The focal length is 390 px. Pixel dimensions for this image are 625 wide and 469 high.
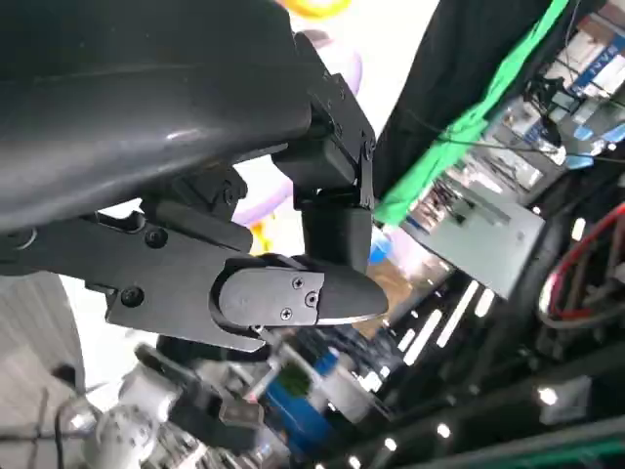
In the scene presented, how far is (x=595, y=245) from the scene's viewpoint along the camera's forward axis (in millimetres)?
3749

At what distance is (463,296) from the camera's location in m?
4.98

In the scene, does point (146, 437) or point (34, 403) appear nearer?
point (146, 437)

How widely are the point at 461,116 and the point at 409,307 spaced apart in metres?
5.30

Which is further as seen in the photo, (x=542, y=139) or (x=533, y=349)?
(x=542, y=139)

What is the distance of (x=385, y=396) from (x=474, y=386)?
1.75 meters

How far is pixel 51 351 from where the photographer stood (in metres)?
1.76

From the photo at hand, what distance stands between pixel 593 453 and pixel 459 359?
2473 millimetres

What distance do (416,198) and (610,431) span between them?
1.97m

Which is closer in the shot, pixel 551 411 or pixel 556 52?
pixel 556 52

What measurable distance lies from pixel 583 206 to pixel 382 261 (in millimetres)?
4285

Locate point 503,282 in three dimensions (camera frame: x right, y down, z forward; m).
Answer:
(0.668, 0.169, 1.379)

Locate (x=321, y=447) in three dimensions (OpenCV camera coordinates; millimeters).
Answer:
(56, 2954, 5305)

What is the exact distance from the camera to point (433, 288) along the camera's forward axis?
19.038 feet

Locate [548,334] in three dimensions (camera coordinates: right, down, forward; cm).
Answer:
(206.1, 88.5, 340.7)

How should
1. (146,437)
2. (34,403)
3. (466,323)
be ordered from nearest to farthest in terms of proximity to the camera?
1. (146,437)
2. (34,403)
3. (466,323)

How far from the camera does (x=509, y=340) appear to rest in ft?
13.02

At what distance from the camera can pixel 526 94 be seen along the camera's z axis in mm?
1195

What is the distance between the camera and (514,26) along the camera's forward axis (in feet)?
2.34

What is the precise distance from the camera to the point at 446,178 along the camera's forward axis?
1.55 m

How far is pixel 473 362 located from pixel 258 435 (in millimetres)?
4408

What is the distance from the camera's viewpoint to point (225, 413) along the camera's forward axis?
402 mm

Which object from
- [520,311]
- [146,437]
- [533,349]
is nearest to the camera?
[146,437]
